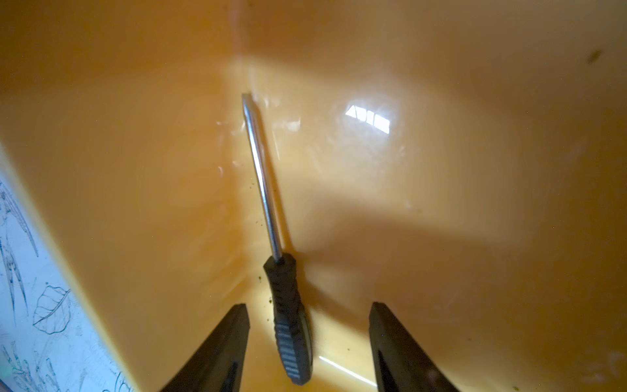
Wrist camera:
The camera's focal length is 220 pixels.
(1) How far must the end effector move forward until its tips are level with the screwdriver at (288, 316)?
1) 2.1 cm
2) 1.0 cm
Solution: 2
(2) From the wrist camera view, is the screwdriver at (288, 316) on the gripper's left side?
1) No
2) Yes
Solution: 2
